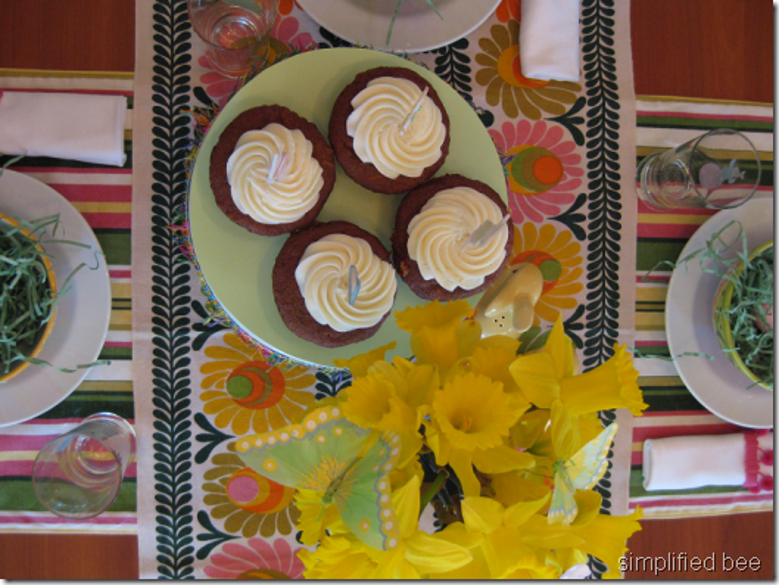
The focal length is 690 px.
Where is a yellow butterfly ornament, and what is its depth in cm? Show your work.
Location: (333, 469)
Endpoints: (245, 436), (399, 531)
Apparent span = sqrt((399 - 245)^2 + (531 - 436)^2) = 181 px
Real span ≈ 11.5 cm
Distance = focal length * real span / apparent span = 690 * 11.5 / 181 = 43.8 cm
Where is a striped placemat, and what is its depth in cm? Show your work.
Location: (653, 301)
Endpoints: (673, 516), (691, 100)
Apparent span = sqrt((691 - 673)^2 + (516 - 100)^2) = 416 px
Real span ≈ 44.7 cm
Distance = focal length * real span / apparent span = 690 * 44.7 / 416 = 74.1 cm
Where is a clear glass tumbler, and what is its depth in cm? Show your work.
Location: (701, 173)
Endpoints: (636, 186), (759, 161)
Apparent span = sqrt((759 - 636)^2 + (186 - 161)^2) = 126 px
Real span ≈ 12.6 cm
Distance = focal length * real span / apparent span = 690 * 12.6 / 126 = 69.0 cm
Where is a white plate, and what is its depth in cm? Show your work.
Location: (701, 326)
Endpoints: (716, 214), (716, 414)
Apparent span = 414 - 214 = 200 px
Real span ≈ 20.8 cm
Distance = focal length * real span / apparent span = 690 * 20.8 / 200 = 71.8 cm
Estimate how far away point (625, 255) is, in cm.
73.4
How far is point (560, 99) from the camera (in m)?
0.734
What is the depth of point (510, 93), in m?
0.726
